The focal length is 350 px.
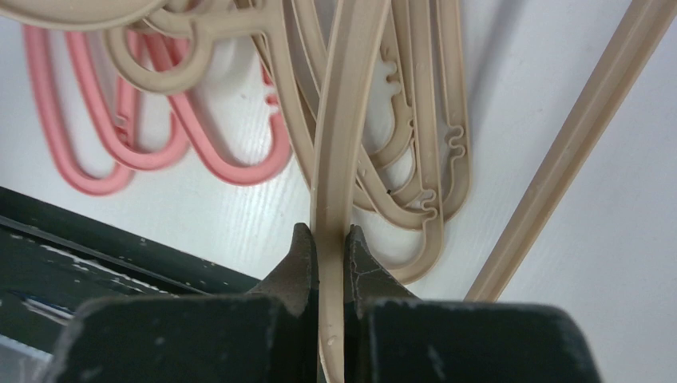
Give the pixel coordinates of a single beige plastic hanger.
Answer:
[339, 144]

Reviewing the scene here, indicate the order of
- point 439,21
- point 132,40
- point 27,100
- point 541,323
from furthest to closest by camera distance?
point 27,100 > point 132,40 > point 439,21 > point 541,323

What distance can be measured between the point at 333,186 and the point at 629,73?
246mm

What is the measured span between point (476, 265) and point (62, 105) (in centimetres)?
38.5

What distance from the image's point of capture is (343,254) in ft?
0.351

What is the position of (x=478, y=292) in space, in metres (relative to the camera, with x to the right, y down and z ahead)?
(0.116, 0.082, 0.282)

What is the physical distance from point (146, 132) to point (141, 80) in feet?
0.211

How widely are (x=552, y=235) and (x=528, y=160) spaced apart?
0.062m

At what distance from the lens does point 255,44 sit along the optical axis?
0.255 m

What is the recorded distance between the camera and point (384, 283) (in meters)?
0.085

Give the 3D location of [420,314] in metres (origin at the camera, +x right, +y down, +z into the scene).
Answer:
(0.008, 0.012, 0.033)

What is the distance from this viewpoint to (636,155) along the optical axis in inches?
9.75

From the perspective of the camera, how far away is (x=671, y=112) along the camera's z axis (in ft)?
0.786

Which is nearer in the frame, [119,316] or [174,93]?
[119,316]

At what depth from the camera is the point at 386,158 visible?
0.270m

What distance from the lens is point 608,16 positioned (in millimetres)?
235

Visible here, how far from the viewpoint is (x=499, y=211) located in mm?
268

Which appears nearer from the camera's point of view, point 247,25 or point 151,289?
point 247,25
